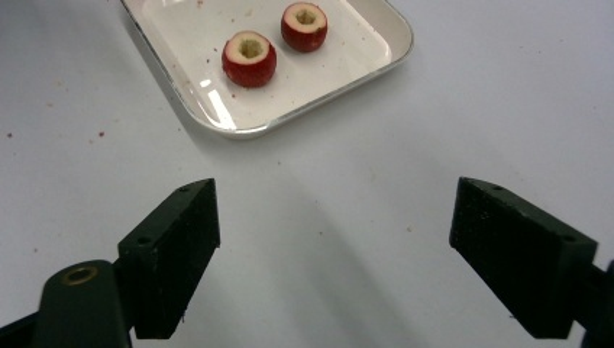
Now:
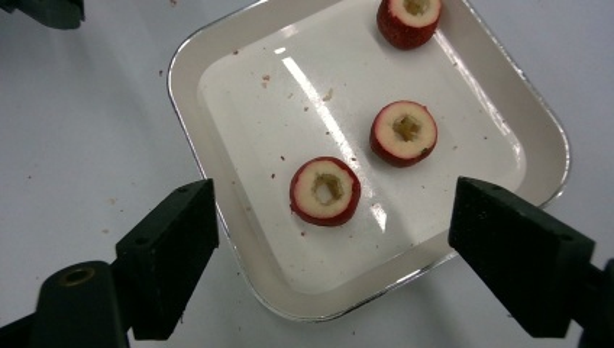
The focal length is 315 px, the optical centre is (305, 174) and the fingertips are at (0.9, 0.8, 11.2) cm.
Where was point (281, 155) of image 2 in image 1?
[214, 48]
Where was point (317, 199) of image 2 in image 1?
[243, 54]
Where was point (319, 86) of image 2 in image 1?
[242, 7]
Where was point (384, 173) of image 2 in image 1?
[293, 57]
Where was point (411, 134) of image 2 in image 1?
[309, 23]
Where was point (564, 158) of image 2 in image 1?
[409, 34]
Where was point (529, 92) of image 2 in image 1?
[384, 4]
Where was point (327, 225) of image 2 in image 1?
[253, 86]
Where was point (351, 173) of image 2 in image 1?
[267, 40]
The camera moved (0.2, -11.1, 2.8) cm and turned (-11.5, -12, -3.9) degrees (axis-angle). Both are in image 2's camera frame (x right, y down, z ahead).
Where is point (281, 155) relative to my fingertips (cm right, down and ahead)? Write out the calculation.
Same point in image 1: (214, 48)
Lens distortion: small
Without the rotation = (214, 48) rotated by (11.5, 12, 3.9) degrees = (288, -31)
Shift in y = -31 - 155 = -186 px
Pixels from centre = -31 - 174 = -205 px
Depth = (focal length * move down - pixels from centre * move ahead) / shift = (315 * (-11.1) - (-205) * 2.8) / (-186) = (-3496.5 - (-574)) / (-186) = -2922.5 / (-186) = 15.7 cm
Right of the camera = (x - centre x) * depth / focal length = (281 - 305) * 15.7 / 315 = -1.2 cm
Down from the camera = (y - centre y) * depth / focal length = (155 - 174) * 15.7 / 315 = -0.9 cm
From the fingertips = (right, down, depth) - fingertips = (-1.2, -0.9, 15.7) - (0.9, 0.8, 11.2) = (-2.1, -1.7, 4.5) cm
Between the fingers? no
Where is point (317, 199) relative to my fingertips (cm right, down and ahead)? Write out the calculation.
Same point in image 1: (243, 54)
Lens distortion: small
Without the rotation = (243, 54) rotated by (11.5, 12, 3.9) degrees = (318, -25)
Shift in y = -25 - 199 = -224 px
Pixels from centre = -25 - 174 = -199 px
Depth = (focal length * move down - pixels from centre * move ahead) / shift = (315 * (-11.1) - (-199) * 2.8) / (-224) = (-3496.5 - (-557.2)) / (-224) = -2939.3 / (-224) = 13.1 cm
Right of the camera = (x - centre x) * depth / focal length = (317 - 305) * 13.1 / 315 = 0.5 cm
Down from the camera = (y - centre y) * depth / focal length = (199 - 174) * 13.1 / 315 = 1.0 cm
From the fingertips = (right, down, depth) - fingertips = (0.5, 1.0, 13.1) - (0.9, 0.8, 11.2) = (-0.4, 0.2, 1.9) cm
Between the fingers? no
